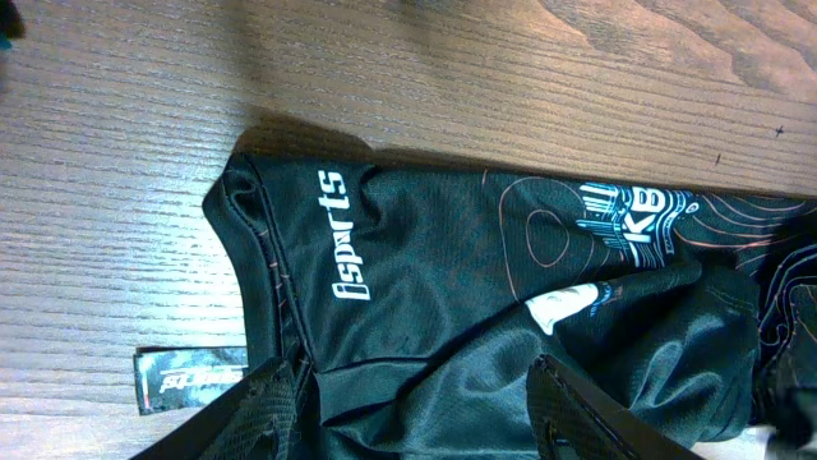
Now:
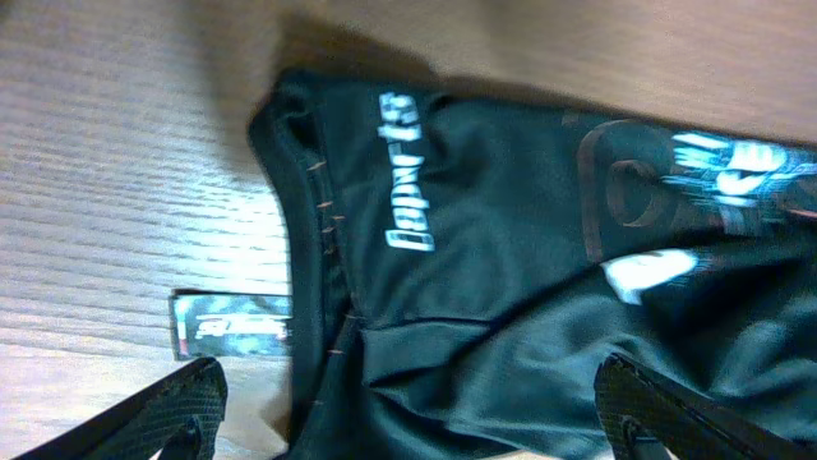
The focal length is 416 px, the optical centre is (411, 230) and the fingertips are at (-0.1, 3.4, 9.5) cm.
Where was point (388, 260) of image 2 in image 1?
[333, 310]
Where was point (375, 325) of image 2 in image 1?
[326, 368]
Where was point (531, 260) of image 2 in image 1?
[461, 301]
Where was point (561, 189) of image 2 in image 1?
[483, 239]
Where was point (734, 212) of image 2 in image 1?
[641, 247]
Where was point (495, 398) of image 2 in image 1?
[442, 427]
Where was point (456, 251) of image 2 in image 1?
[394, 298]
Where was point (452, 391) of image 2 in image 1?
[402, 425]
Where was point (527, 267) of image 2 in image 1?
[458, 308]
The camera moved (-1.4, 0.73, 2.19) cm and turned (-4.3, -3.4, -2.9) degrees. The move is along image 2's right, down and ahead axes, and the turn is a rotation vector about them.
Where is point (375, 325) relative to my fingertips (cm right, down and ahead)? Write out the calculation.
Match in image 1: (326, 368)
Lens distortion: small
Corrected for the turn = (326, 368) rotated by (4.3, 3.4, 2.9) degrees = (347, 329)
Parallax in x = 347 - 375 = -28 px
Pixels from centre = 347 - 411 = -64 px
Depth = (focal length × move right - pixels from centre × move ahead) / parallax = (416 × (-1.4) - (-64) × 2.19) / (-28) = (-582.4 - (-140.16)) / (-28) = -442.24 / (-28) = 15.8 cm
Right of the camera = (x - centre x) × depth / focal length = (375 - 411) × 15.8 / 416 = -1.4 cm
Down from the camera = (y - centre y) × depth / focal length = (325 - 230) × 15.8 / 416 = 3.6 cm
Offset = (right, down, depth) - fingertips = (-1.4, 3.6, 15.8) - (-0.1, 3.4, 9.5) = (-1.3, 0.2, 6.3) cm
Between the fingers? no
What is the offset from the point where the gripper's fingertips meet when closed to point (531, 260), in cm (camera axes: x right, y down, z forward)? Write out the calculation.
Match in image 1: (461, 301)
Lens distortion: small
Corrected for the turn = (461, 301) rotated by (4.3, 3.4, 2.9) degrees = (483, 273)
Parallax in x = 483 - 531 = -48 px
Pixels from centre = 483 - 411 = 72 px
Depth = (focal length × move right - pixels from centre × move ahead) / parallax = (416 × (-1.4) - 72 × 2.19) / (-48) = (-582.4 - 157.68) / (-48) = -740.08 / (-48) = 15.4 cm
Right of the camera = (x - centre x) × depth / focal length = (531 - 411) × 15.4 / 416 = 4.4 cm
Down from the camera = (y - centre y) × depth / focal length = (260 - 230) × 15.4 / 416 = 1.1 cm
Offset = (right, down, depth) - fingertips = (4.4, 1.1, 15.4) - (-0.1, 3.4, 9.5) = (4.5, -2.3, 5.9) cm
Between the fingers? no
